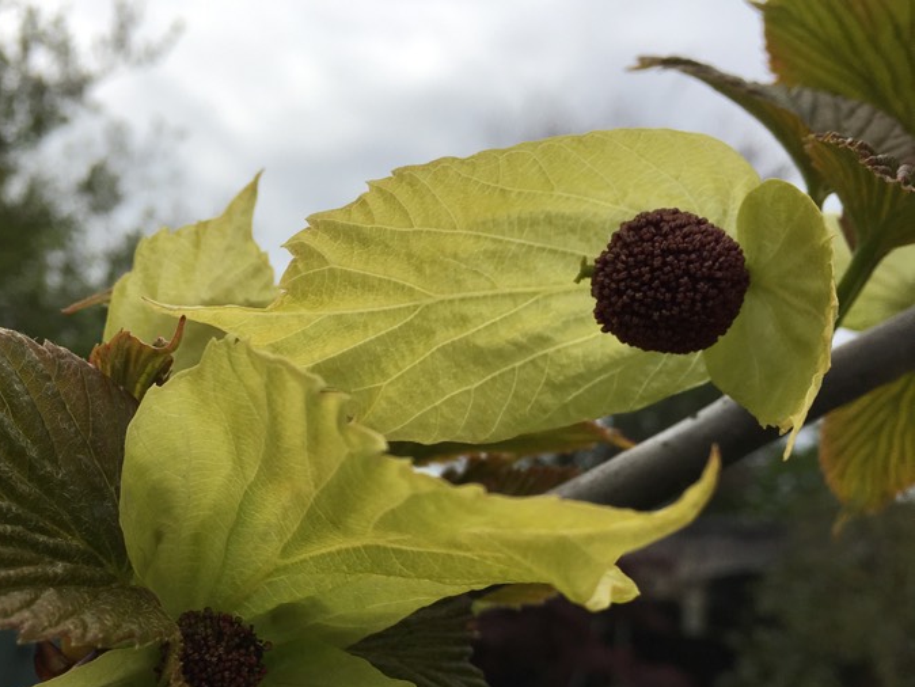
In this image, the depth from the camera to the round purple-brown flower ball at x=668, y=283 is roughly 0.221 m.
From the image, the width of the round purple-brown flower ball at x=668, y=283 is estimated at 0.020 m.
